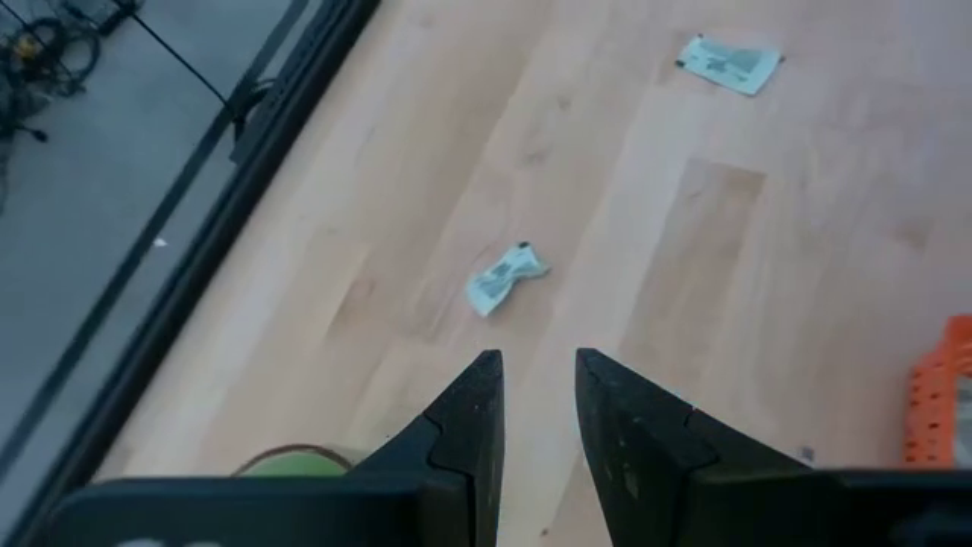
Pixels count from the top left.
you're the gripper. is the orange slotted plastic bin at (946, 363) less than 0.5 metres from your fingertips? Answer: yep
